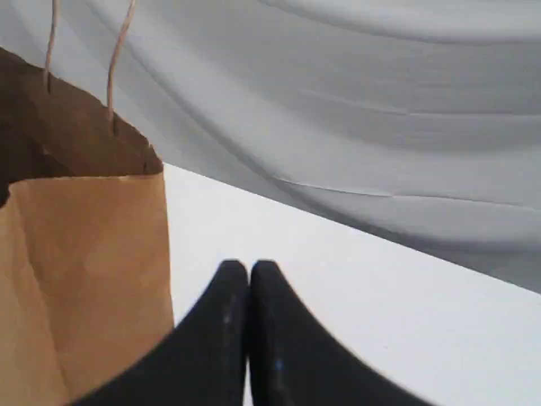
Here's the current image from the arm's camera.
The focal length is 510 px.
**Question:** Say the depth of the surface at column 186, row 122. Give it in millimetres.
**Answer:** 650 millimetres.

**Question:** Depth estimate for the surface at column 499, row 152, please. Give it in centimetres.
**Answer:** 54.4 centimetres.

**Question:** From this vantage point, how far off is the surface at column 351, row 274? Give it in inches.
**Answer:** 21.5 inches.

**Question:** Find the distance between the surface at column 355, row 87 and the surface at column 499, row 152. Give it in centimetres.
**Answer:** 16.3 centimetres.

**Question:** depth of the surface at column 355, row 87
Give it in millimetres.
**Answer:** 540 millimetres.

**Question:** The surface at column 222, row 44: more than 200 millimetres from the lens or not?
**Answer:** Yes.

